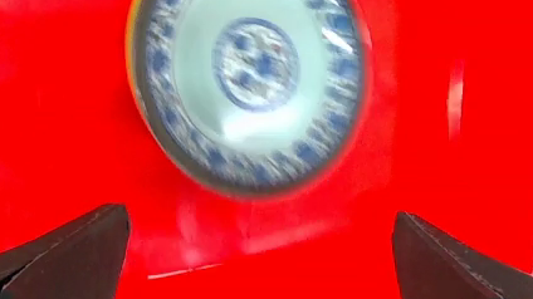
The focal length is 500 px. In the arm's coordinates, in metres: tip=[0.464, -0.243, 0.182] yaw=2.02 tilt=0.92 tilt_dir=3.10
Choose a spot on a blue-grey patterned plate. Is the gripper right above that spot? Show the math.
Blue-grey patterned plate: at (247, 45)
Where the gripper would land: (125, 169)
Offset right in the picture ≈ 0.064 m
Offset up in the picture ≈ 0.071 m
Picture right, in the arm's axes = (cos(yaw), sin(yaw)) = (cos(2.02), sin(2.02)) = (-0.434, 0.901)
Picture up, in the arm's axes = (-sin(yaw), cos(yaw)) = (-0.901, -0.434)
Move = offset right × picture right + offset up × picture up = 0.064 × (-0.434, 0.901) + 0.071 × (-0.901, -0.434) = (-0.092, 0.027) m
New position = tip + move = (0.464, -0.243) + (-0.092, 0.027) = (0.372, -0.216) m
Length of the move = √((-0.092)² + 0.027²) = 0.096 m
Lined up (within 0.02 m)? 0.096 ≥ 0.02, so no
